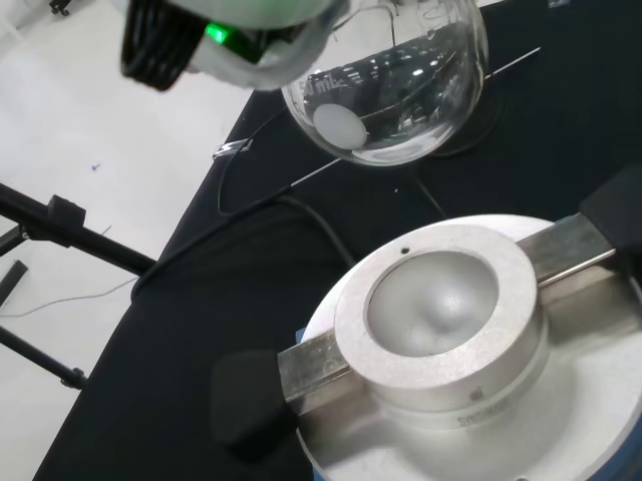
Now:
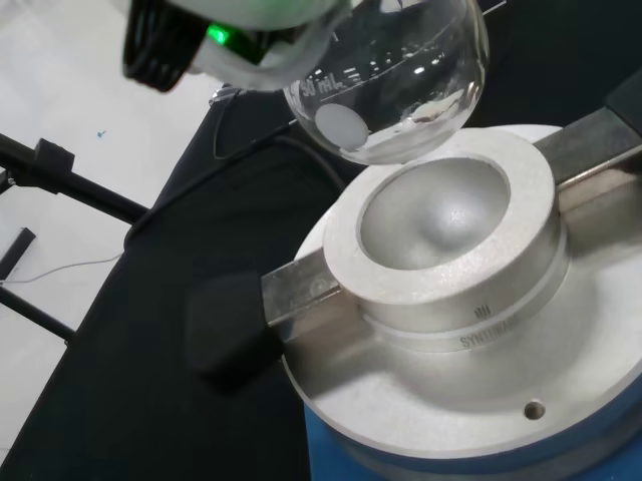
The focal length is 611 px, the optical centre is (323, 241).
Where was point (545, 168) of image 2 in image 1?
[528, 268]
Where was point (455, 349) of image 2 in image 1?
[453, 427]
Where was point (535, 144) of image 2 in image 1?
[518, 243]
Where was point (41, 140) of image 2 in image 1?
[54, 197]
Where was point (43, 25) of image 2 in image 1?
[40, 59]
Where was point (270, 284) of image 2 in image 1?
[286, 361]
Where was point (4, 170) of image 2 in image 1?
[17, 225]
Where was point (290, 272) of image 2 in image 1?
[304, 351]
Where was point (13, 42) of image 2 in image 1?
[9, 75]
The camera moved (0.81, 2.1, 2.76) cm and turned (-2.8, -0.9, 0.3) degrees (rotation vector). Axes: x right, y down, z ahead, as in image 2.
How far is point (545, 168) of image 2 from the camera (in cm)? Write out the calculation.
In image 1: (528, 268)
Lens distortion: small
Without the rotation = (528, 268) rotated by (2.8, 0.9, -0.3) degrees = (539, 237)
Shift in y = 237 − 168 = 69 px
Pixels from centre = 237 − 241 = -4 px
Depth = (focal length × move down − pixels from centre × move ahead) ÷ shift = (611 × 2.1 − (-4) × 2.76) ÷ 69 = (1283.1 − (-11.04)) ÷ 69 = 1294.14 ÷ 69 = 18.8 cm
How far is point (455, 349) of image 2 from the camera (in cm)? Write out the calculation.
In image 1: (453, 427)
Lens distortion: small
Without the rotation = (453, 427) rotated by (2.8, 0.9, -0.3) degrees = (462, 395)
Shift in y = 395 − 349 = 46 px
Pixels from centre = 395 − 241 = 154 px
Depth = (focal length × move down − pixels from centre × move ahead) ÷ shift = (611 × 2.1 − 154 × 2.76) ÷ 46 = (1283.1 − 425.04) ÷ 46 = 858.06 ÷ 46 = 18.7 cm
